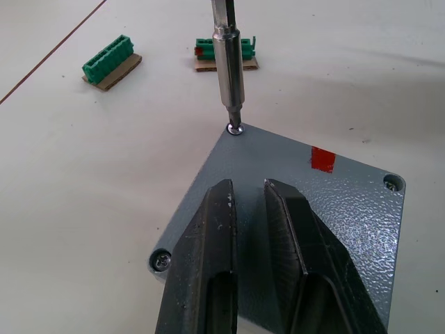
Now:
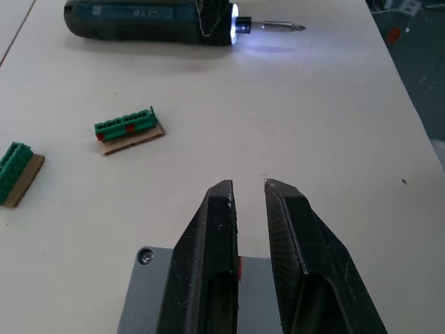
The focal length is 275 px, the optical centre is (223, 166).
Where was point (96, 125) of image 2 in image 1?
[198, 40]
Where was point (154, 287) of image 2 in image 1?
[232, 159]
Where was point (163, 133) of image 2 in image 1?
[256, 66]
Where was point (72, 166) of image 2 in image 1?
[163, 73]
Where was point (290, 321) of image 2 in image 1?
on the gripper
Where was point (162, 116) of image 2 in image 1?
[259, 53]
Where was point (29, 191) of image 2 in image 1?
[120, 83]
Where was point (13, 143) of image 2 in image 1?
[121, 36]
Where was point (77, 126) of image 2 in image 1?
[176, 43]
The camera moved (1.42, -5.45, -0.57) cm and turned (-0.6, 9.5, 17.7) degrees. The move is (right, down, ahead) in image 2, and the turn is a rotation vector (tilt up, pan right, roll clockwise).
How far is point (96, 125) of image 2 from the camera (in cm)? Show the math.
Same point in image 1: (198, 40)
Lens distortion: small
Without the rotation = (198, 40) rotated by (0.6, -9.5, -17.7) degrees = (111, 53)
Disparity in y = 53 - 125 = -72 px
Pixels from centre = 53 - 166 = -113 px
Depth = (focal length * move down - pixels from centre * move ahead) / disparity = (275 * (-5.45) - (-113) * (-0.57)) / (-72) = (-1498.75 - 64.41) / (-72) = -1563.16 / (-72) = 21.7 cm
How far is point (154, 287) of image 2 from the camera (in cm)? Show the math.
Same point in image 1: (232, 159)
Lens distortion: small
Without the rotation = (232, 159) rotated by (0.6, -9.5, -17.7) degrees = (184, 161)
Disparity in y = 161 - 287 = -126 px
Pixels from centre = 161 - 166 = -5 px
Depth = (focal length * move down - pixels from centre * move ahead) / disparity = (275 * (-5.45) - (-5) * (-0.57)) / (-126) = (-1498.75 - 2.85) / (-126) = -1501.6 / (-126) = 11.9 cm
